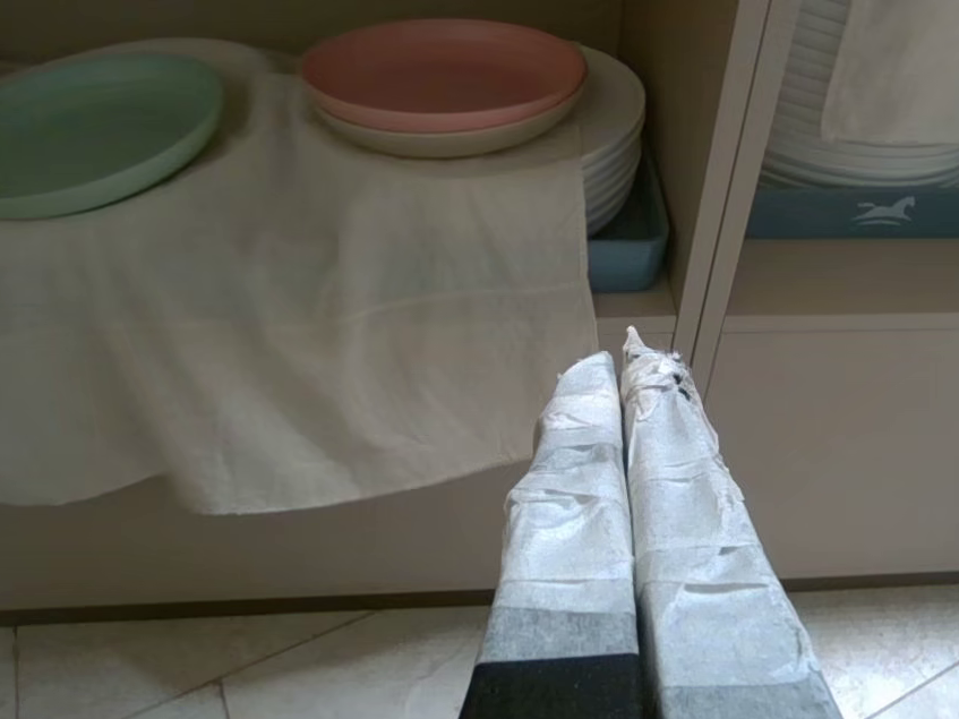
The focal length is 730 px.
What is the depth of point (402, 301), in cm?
45.9
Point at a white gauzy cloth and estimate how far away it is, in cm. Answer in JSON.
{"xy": [287, 332], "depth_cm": 45.6}
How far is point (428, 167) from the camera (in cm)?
44.4
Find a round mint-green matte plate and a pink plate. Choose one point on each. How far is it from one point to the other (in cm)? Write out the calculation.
Round mint-green matte plate: pixel (90, 128), depth ≈ 50.0 cm
Pink plate: pixel (412, 75), depth ≈ 54.7 cm
Difference in the image plane ≈ 22.1 cm
Depth difference = 54.7 - 50.0 = 4.7 cm
Straight-line distance = √(difference in the image plane² + depth difference²) = √(22.1² + 4.7²) = 22.6 cm
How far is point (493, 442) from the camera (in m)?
0.52
